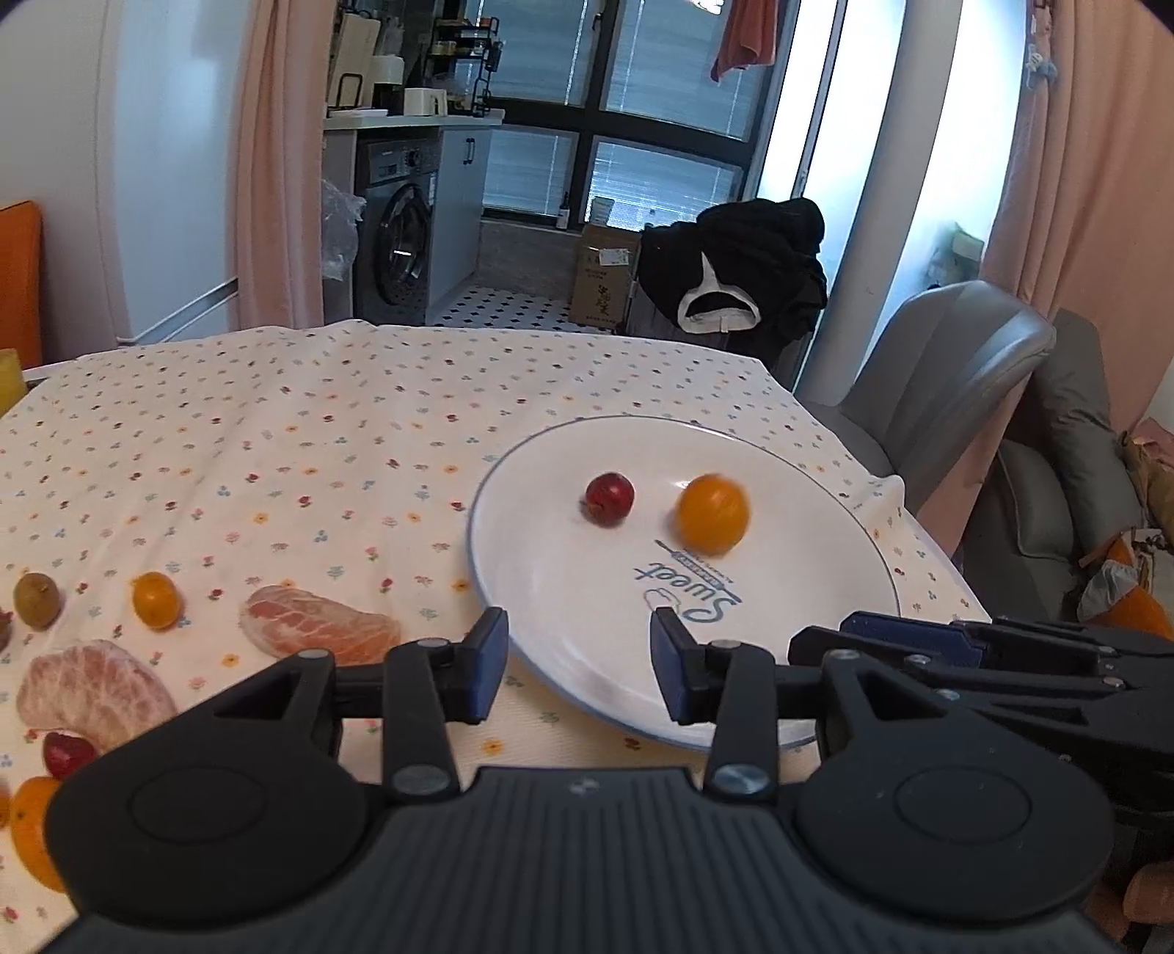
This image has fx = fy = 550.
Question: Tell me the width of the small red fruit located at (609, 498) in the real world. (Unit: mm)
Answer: The small red fruit located at (609, 498) is approximately 25 millimetres in width.

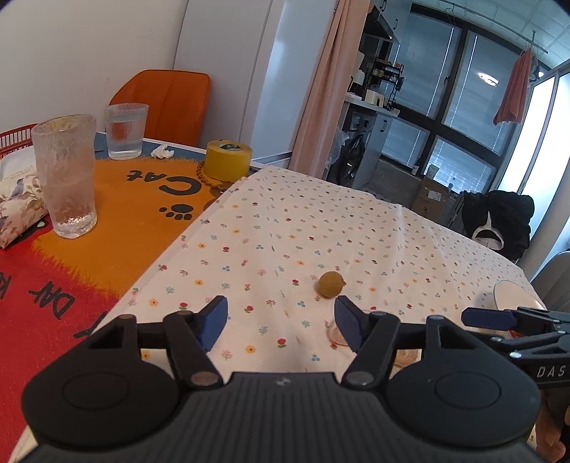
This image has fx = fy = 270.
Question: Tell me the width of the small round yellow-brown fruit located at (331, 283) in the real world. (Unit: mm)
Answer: The small round yellow-brown fruit located at (331, 283) is approximately 25 millimetres in width.

